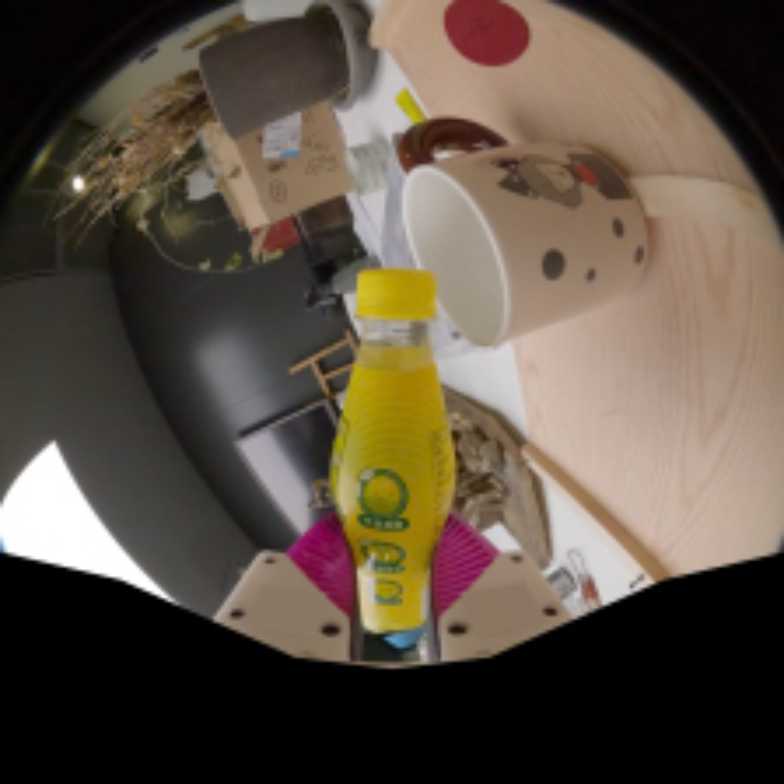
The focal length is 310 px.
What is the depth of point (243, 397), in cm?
231.3
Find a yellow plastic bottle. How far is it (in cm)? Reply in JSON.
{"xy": [393, 456], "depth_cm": 10.3}
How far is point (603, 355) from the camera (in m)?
0.179
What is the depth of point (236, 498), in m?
2.532
